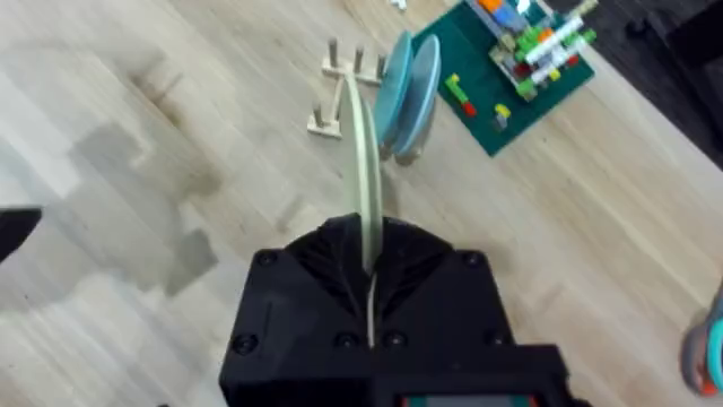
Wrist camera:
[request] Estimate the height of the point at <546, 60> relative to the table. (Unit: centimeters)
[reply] 9.9
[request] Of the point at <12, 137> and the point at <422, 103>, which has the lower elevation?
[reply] point at <12, 137>
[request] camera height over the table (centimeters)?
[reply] 44.7
